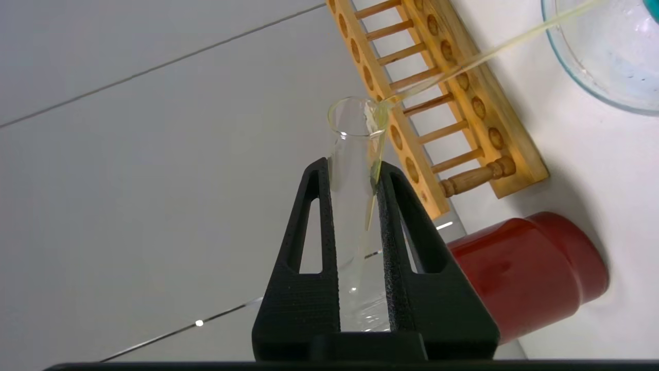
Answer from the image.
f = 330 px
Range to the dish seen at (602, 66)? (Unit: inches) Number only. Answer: 5.5
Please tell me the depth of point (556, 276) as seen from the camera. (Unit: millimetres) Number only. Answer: 219
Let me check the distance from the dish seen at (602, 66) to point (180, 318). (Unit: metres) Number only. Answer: 0.508
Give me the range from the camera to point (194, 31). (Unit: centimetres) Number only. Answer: 54.8
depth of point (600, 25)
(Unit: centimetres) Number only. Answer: 14.8
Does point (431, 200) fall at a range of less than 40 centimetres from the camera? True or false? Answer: true
